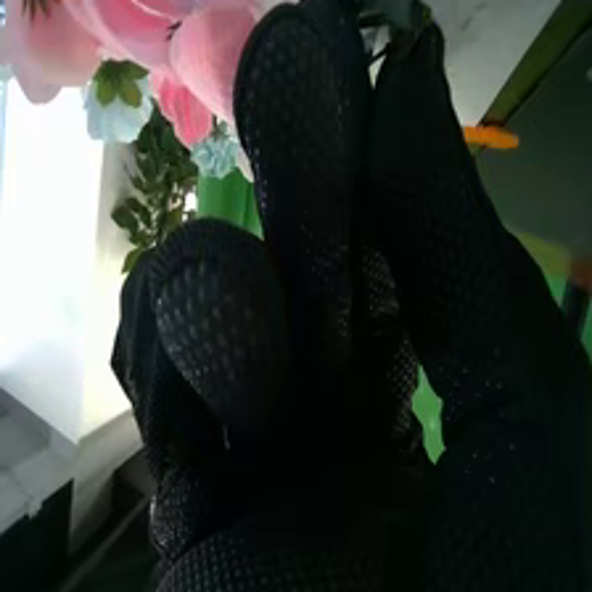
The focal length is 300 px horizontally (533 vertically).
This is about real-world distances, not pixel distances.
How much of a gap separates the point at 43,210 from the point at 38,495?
4.231 ft

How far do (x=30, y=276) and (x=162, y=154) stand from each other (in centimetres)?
125.0

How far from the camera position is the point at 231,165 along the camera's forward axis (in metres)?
0.253

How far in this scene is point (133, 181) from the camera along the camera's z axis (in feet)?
8.430

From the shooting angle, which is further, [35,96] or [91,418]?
[91,418]

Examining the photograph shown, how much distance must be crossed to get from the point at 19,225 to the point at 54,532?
1.465 meters

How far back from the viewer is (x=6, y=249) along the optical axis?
2523 mm

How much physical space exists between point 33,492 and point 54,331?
0.724 meters

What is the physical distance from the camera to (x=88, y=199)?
2.370 m

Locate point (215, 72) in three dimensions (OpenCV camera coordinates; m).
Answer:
(-0.027, -0.040, 0.096)

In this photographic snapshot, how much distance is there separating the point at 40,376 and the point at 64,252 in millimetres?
673

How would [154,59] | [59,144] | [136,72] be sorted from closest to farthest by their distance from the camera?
[154,59] < [136,72] < [59,144]

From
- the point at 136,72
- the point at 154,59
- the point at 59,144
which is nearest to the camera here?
the point at 154,59

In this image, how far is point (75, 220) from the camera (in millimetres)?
2398

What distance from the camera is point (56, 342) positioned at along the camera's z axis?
249.6cm

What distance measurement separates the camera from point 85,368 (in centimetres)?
245.8

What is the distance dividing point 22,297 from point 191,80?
11.011ft

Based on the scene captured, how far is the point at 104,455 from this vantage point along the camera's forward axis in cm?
270.5

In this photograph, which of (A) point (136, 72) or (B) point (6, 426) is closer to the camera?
(A) point (136, 72)

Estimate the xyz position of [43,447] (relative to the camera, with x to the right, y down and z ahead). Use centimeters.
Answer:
(-226.4, 77.0, 262.4)

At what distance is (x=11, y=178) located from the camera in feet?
8.097

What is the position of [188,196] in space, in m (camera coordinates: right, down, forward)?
(-1.034, -0.513, 2.804)

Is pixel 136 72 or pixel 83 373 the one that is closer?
pixel 136 72
